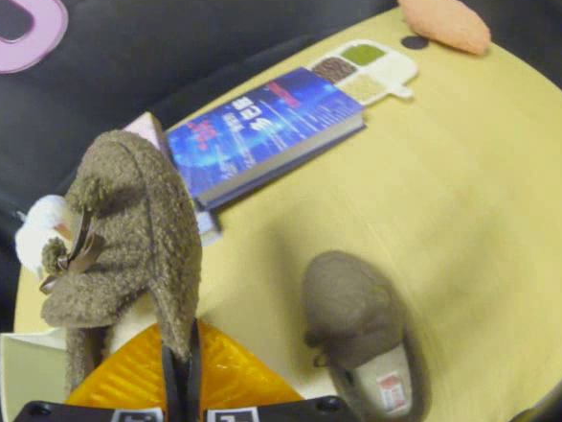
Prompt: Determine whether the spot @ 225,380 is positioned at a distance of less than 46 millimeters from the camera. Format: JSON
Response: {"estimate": false}

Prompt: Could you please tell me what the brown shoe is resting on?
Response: The brown shoe is resting on the yellow table.

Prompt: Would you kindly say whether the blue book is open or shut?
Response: It is shut.

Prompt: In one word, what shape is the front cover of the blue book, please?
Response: Rectangular

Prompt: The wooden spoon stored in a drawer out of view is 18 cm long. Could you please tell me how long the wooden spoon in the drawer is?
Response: The wooden spoon in the drawer is 18 cm long.

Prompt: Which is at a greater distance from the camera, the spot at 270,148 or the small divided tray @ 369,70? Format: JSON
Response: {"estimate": "small divided tray @ 369,70"}

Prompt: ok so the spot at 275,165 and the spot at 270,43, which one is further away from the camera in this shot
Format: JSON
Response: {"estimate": "spot at 270,43"}

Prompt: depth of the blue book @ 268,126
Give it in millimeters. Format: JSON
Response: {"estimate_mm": 439}

